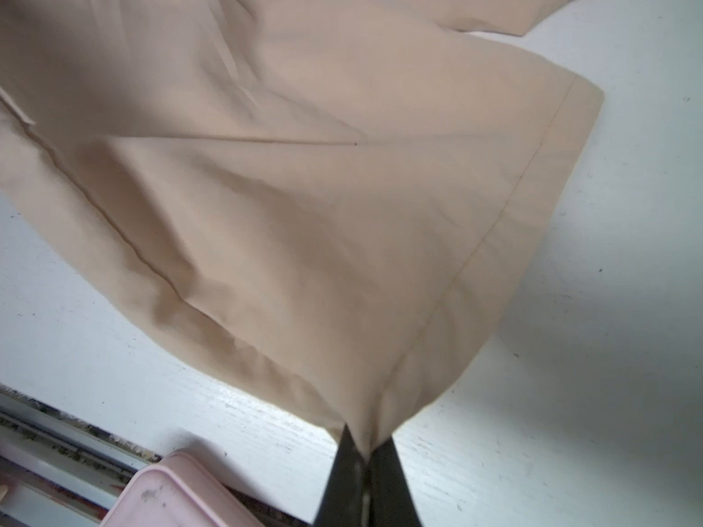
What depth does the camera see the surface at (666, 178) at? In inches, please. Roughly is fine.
8 in
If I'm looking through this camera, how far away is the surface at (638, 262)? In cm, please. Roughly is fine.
19 cm
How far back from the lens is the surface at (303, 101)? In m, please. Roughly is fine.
0.24 m
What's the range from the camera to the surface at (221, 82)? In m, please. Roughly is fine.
0.24 m
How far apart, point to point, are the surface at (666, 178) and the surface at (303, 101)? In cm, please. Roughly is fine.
26 cm
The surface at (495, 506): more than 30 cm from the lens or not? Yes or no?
no
